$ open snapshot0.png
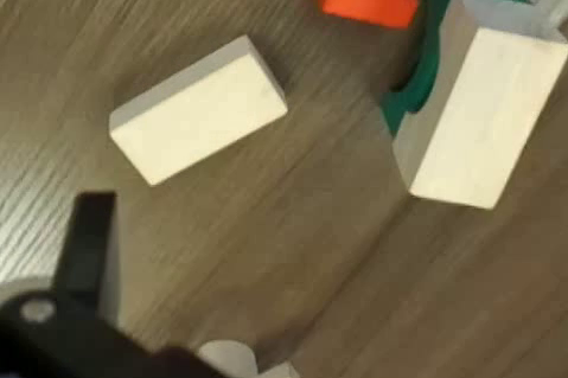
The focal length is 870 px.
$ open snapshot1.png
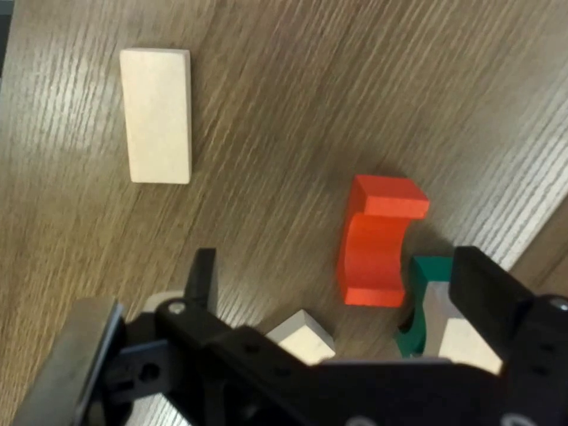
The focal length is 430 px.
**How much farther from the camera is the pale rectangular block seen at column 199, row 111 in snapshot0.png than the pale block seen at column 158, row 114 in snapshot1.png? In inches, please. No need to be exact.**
5

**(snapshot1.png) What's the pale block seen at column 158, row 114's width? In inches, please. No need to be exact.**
1

